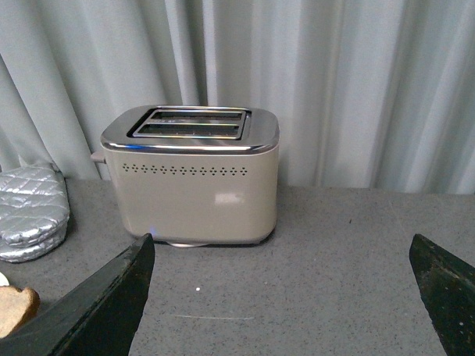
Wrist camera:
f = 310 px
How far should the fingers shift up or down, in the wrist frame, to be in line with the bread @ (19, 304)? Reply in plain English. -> Aligning the fingers with the bread @ (19, 304), as seen in the wrist camera, takes a vertical move of 0.243 m down.
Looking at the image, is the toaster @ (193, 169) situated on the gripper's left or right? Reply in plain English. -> Relative to my fingers, the toaster @ (193, 169) is on my left.
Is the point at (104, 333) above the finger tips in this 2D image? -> No.
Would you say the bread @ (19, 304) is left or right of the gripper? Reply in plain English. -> The side of the gripper that the bread @ (19, 304) is on is the left.
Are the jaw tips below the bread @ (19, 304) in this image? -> No.
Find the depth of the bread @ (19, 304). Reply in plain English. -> The bread @ (19, 304) sits 0.358 m from the camera.
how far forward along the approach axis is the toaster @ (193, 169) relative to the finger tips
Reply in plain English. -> The approach depth from the fingertips to the toaster @ (193, 169) is about 0.281 m.
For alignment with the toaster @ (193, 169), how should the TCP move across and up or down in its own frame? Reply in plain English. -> Aligning the claw with the toaster @ (193, 169) in the end effector's frame takes 0.084 m left and 0.132 m down.
